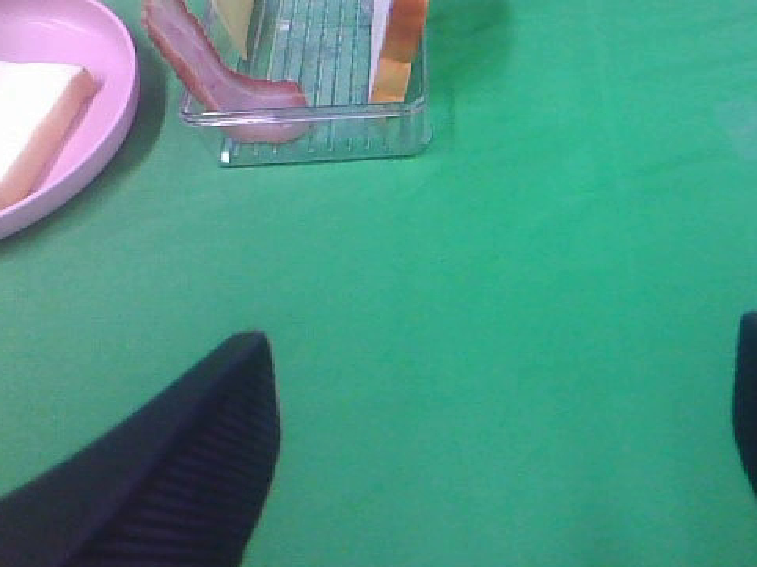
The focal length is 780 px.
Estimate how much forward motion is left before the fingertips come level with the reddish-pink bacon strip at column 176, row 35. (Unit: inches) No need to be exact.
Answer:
13in
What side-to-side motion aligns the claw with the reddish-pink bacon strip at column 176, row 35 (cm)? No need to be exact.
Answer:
Left 16cm
